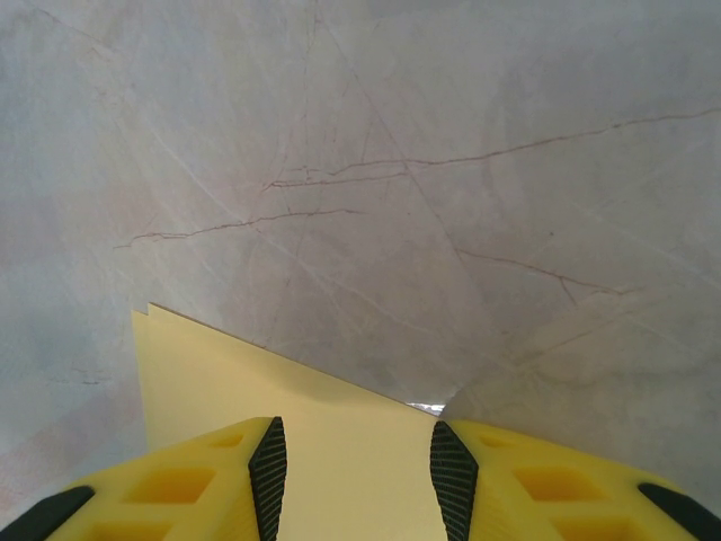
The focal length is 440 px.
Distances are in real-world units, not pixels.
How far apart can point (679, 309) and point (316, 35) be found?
7.4 cm

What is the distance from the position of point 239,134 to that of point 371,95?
0.030m

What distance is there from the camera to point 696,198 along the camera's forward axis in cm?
6.1

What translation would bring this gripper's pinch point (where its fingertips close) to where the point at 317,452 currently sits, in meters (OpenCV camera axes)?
(-0.011, 0.009, 0.015)

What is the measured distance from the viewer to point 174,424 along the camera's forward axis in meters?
0.130

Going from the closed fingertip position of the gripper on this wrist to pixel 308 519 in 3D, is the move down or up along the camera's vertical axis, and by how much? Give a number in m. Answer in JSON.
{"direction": "down", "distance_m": 0.031}

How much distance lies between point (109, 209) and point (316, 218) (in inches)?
2.42

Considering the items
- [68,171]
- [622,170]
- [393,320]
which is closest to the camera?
[622,170]

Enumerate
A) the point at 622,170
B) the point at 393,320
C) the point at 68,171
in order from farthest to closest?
1. the point at 68,171
2. the point at 393,320
3. the point at 622,170

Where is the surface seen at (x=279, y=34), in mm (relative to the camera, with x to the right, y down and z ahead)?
(-14, -43, 80)

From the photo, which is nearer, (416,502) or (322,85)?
(322,85)

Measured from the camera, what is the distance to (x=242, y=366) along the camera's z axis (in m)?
0.110

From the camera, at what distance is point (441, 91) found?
71 mm

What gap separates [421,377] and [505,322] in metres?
0.021

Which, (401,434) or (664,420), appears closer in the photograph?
(664,420)

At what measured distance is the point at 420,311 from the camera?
0.084 m

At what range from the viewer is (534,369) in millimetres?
78

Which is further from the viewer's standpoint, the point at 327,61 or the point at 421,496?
the point at 421,496

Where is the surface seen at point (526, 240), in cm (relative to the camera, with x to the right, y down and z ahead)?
(2.8, -0.5, 7.2)

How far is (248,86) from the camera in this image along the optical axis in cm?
8.6

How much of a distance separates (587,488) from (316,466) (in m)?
0.066

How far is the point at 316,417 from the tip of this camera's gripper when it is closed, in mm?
16

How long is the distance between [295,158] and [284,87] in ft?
0.043

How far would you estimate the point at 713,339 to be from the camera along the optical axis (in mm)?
65

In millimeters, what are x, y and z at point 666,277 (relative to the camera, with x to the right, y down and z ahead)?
(46, 1, 65)

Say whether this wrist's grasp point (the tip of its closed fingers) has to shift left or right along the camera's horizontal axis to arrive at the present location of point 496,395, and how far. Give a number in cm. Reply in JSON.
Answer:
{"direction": "right", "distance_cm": 2.5}

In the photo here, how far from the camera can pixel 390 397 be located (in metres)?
0.094
